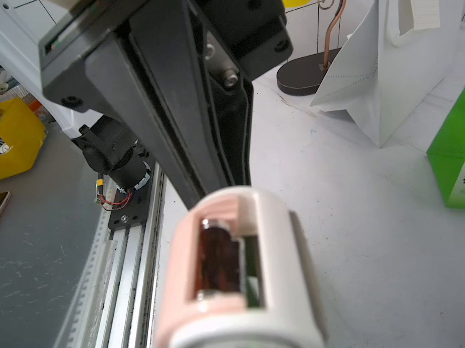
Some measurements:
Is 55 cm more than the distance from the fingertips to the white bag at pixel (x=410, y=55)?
yep
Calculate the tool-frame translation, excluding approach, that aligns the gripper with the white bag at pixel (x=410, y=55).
right by 24.5 cm, up by 6.9 cm
